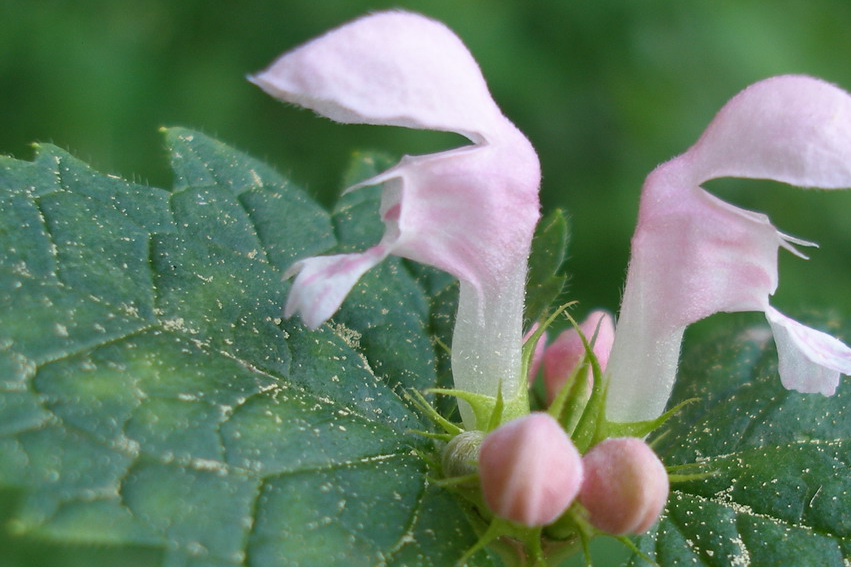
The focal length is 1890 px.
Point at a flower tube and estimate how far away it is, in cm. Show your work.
Pixel: (429, 188)
Edges: (361, 17), (513, 395)
Apparent size = sqrt((513 - 361)^2 + (395 - 17)^2) = 407 px
Real size: about 2.3 cm
Depth = focal length * real size / apparent size = 1890 * 2.3 / 407 = 10.7 cm
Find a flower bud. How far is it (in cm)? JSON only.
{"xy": [529, 471], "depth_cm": 9.8}
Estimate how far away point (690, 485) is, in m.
0.113
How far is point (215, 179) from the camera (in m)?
0.118
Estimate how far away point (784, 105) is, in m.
0.108
